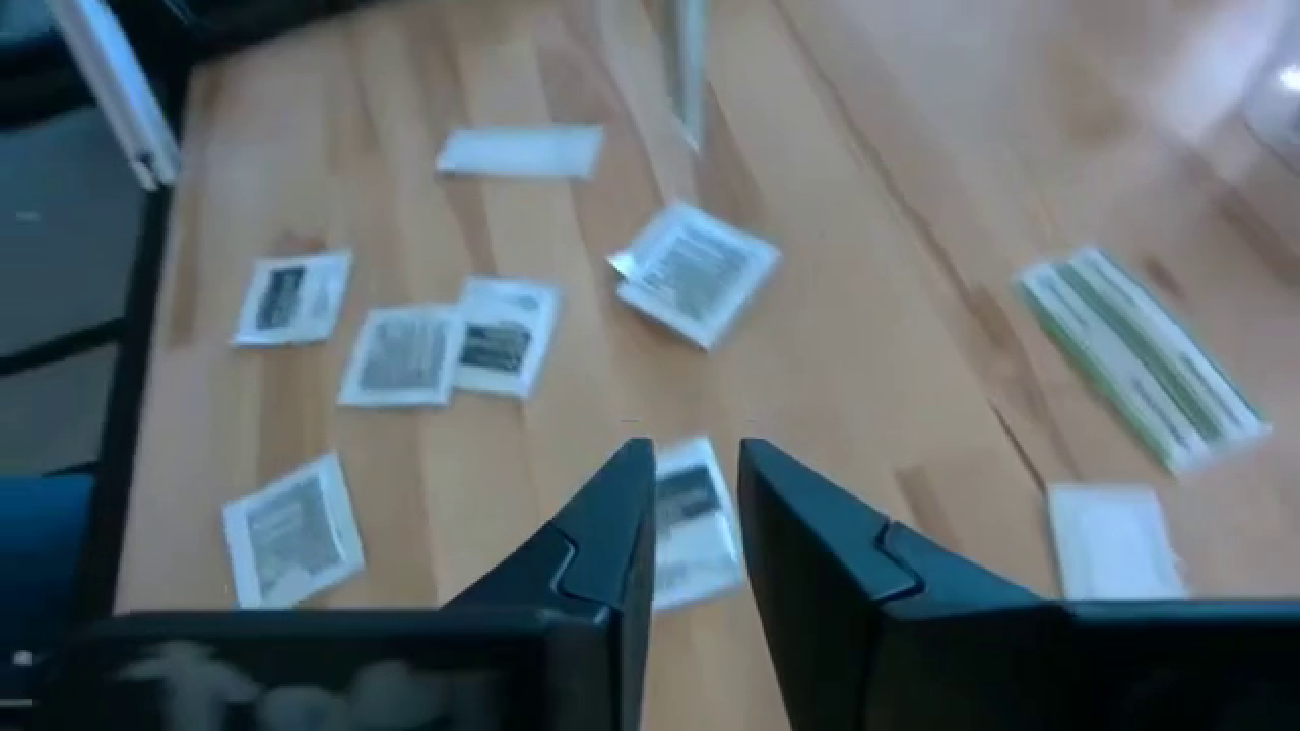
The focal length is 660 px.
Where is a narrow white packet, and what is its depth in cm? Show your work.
Position in the image: (291, 524)
Edges: (230, 552), (354, 519)
Size in pixels = √((354 − 230)² + (552 − 519)²) = 128 px
Actual size ≈ 5.5 cm
Depth = focal length × actual size ÷ size in pixels = 660 × 5.5 ÷ 128 = 28.4 cm
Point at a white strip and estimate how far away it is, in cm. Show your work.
Position in the image: (1118, 559)
Edges: (1055, 543), (1168, 543)
Size in pixels = 1168 − 1055 = 113 px
Actual size ≈ 3.5 cm
Depth = focal length × actual size ÷ size in pixels = 660 × 3.5 ÷ 113 = 20.4 cm
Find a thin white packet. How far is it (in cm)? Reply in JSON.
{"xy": [291, 307], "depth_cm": 32.9}
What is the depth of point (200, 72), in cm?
44.8
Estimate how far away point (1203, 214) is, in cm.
26.3
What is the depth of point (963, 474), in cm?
23.4
